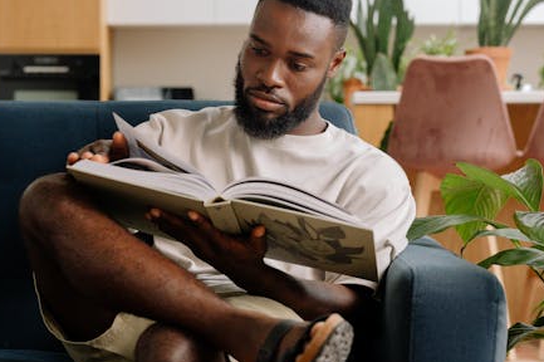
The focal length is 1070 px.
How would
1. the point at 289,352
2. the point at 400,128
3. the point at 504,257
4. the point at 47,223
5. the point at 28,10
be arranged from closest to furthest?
1. the point at 289,352
2. the point at 47,223
3. the point at 504,257
4. the point at 400,128
5. the point at 28,10

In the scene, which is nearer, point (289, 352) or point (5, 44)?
point (289, 352)

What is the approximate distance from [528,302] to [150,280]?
8.65 ft

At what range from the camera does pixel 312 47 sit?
1841 millimetres

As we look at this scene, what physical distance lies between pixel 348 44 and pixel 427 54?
8.84 ft

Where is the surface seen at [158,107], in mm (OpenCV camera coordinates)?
(-229, -148, 2148)

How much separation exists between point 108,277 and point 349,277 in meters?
0.45

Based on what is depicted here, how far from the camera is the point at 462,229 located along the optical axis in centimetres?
202

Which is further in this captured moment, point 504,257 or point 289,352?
point 504,257

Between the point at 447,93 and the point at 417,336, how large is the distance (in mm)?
2246

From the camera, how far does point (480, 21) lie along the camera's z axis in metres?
4.31

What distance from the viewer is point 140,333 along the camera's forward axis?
5.09 ft

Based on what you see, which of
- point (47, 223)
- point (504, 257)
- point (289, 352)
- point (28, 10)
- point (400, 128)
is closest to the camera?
point (289, 352)

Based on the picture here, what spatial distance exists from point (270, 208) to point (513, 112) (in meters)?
3.15

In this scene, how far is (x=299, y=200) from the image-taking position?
1449 mm

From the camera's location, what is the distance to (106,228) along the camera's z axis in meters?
1.51

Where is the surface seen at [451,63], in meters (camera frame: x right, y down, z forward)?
(0.62, -0.41, 3.69)

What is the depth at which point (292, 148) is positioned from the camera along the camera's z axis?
187cm

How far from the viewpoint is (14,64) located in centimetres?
625

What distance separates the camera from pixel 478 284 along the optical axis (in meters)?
1.58

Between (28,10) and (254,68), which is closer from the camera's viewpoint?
(254,68)

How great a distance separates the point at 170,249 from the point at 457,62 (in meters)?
2.10

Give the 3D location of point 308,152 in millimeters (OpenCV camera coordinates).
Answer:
(64, -49, 1864)
